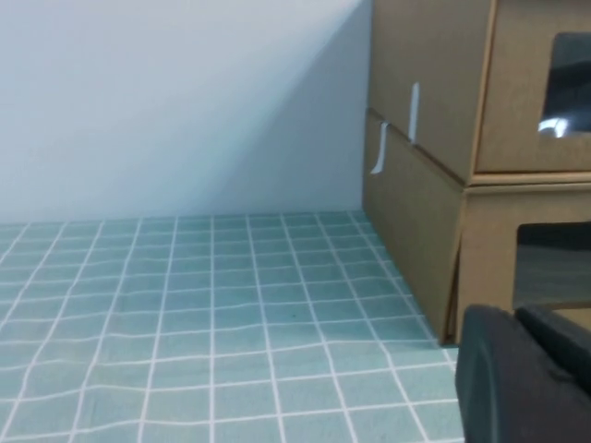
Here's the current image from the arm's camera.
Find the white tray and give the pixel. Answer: I don't see the white tray anywhere in the frame.
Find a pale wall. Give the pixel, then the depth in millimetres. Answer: (x=185, y=101), 682mm
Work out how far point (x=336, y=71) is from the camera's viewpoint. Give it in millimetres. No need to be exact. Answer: 688mm
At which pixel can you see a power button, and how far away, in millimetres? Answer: The camera can't see the power button from here.
